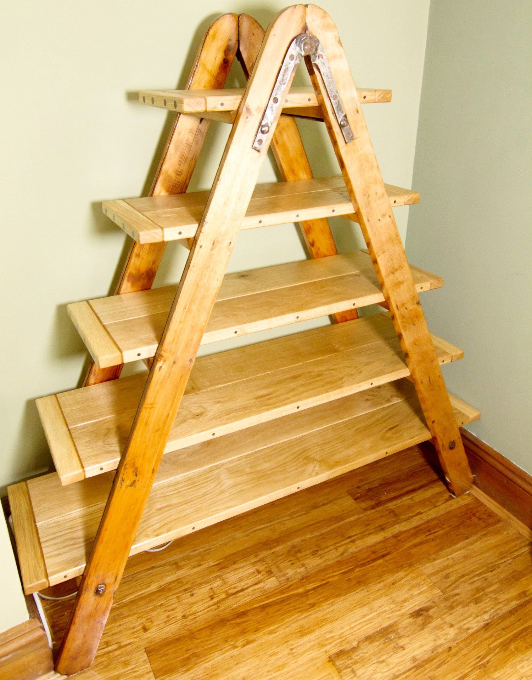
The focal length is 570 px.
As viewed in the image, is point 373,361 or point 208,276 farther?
point 373,361

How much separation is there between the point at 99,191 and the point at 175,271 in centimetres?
32

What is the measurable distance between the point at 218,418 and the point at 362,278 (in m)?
0.56

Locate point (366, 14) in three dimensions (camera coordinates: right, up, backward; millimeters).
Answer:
(294, 952, -1658)

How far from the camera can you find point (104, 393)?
153 centimetres

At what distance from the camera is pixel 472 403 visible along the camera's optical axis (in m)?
1.94

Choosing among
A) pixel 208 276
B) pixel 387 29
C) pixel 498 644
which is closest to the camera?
pixel 208 276

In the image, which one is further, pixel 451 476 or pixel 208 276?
pixel 451 476

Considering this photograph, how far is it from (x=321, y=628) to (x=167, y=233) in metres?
1.08

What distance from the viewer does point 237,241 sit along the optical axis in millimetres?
1750

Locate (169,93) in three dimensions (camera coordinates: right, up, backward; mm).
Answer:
(-202, 518, -1192)

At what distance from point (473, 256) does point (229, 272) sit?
772mm

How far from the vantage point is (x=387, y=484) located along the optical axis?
1941 millimetres

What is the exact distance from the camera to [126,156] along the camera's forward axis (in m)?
1.48

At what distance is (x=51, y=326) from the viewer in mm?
1563

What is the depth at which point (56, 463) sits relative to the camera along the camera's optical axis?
126 centimetres

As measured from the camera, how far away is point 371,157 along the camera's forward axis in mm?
1304

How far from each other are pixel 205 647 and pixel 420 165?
1.60 metres

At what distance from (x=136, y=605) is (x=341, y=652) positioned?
55cm

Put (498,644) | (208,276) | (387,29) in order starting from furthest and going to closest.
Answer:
(387,29)
(498,644)
(208,276)

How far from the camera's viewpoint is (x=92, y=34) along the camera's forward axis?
52.7 inches

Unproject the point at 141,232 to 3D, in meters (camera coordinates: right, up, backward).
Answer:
(-0.24, 0.21, -1.10)

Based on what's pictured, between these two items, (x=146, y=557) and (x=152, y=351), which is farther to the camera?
(x=146, y=557)
